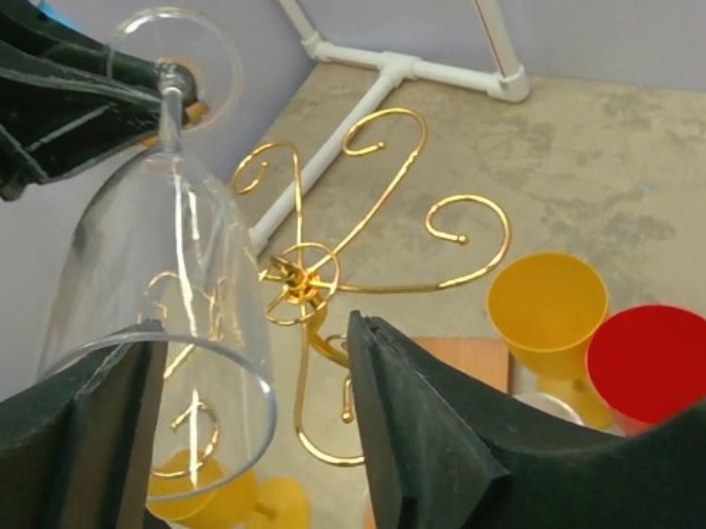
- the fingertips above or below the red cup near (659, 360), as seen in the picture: Above
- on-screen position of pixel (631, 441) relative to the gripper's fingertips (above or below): Below
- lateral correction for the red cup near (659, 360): Right 26.3 cm
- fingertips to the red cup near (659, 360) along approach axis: 11.7 cm
